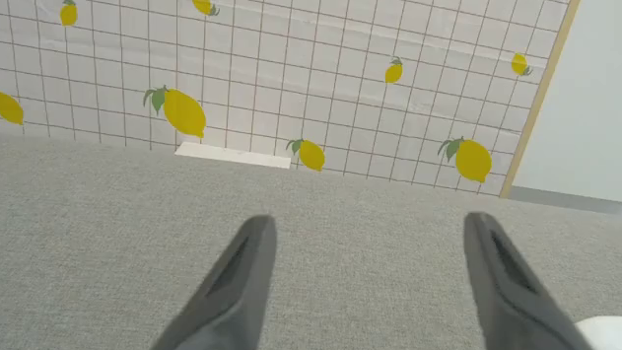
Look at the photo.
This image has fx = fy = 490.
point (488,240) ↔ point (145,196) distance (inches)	14
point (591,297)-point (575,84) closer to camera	point (591,297)
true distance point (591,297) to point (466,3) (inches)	26
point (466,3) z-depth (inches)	34
